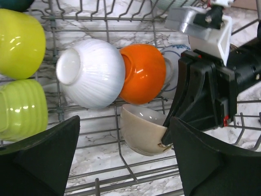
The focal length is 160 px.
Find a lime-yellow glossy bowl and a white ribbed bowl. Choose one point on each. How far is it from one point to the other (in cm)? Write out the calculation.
Lime-yellow glossy bowl: pixel (20, 43), depth: about 22.4 cm
White ribbed bowl: pixel (91, 73), depth: about 22.5 cm
Offset across the image: about 11.0 cm
Depth offset = 22.5 - 22.4 = 0.1 cm
Straight-line distance = sqrt(offset across the image^2 + depth offset^2) = sqrt(11.0^2 + 0.1^2) = 11.0 cm
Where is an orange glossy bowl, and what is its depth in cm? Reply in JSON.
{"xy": [142, 73], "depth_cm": 25.9}
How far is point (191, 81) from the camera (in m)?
0.196
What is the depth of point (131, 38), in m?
0.393
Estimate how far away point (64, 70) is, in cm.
23.4
